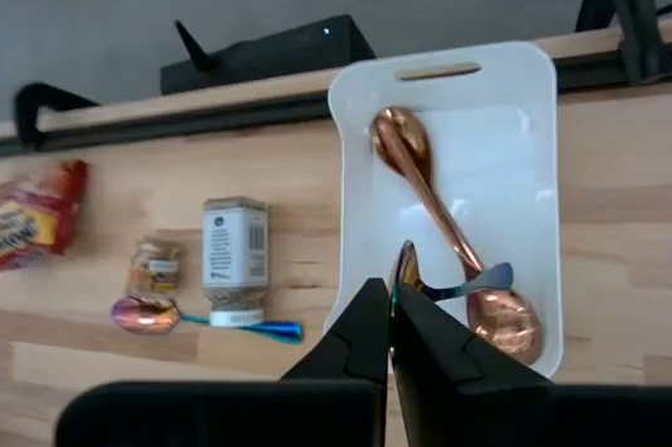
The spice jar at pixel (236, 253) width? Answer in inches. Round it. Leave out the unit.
2
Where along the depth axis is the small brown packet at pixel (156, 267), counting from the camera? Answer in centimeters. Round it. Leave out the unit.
38
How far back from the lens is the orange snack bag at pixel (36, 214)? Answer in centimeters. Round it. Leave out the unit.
42
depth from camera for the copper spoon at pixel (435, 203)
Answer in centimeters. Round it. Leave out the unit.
30
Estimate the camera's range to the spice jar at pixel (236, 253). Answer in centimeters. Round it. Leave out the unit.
34
